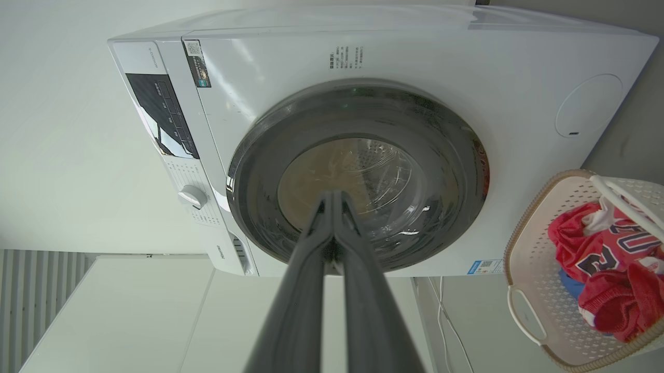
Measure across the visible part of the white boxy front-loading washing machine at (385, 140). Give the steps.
Actual size ≈ 81.9 cm
Opposite edges: (153, 140), (596, 140)
Size in the image = 596 - 153 = 443 px
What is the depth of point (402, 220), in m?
0.589
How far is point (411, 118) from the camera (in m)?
0.377
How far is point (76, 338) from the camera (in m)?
1.164
